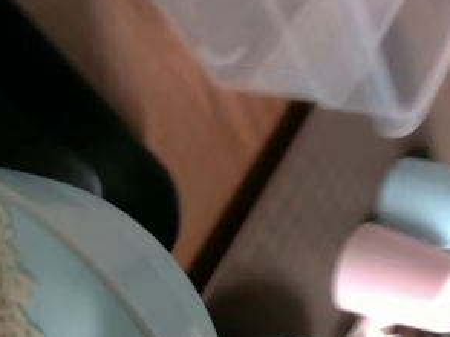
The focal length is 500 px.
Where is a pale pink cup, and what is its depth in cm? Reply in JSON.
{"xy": [404, 284], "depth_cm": 35.9}
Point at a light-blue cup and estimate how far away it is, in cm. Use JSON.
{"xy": [441, 204], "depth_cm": 38.5}
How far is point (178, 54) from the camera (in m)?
0.227
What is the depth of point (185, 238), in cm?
26.0
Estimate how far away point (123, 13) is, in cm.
20.1
